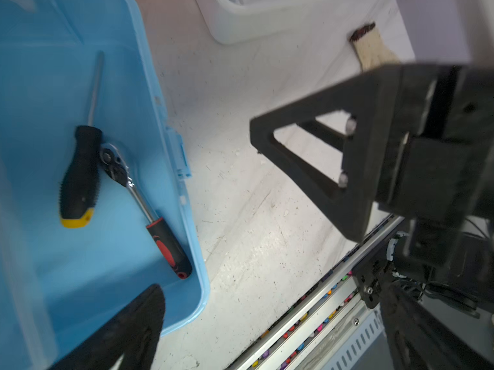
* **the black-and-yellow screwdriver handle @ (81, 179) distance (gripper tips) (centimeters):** 22
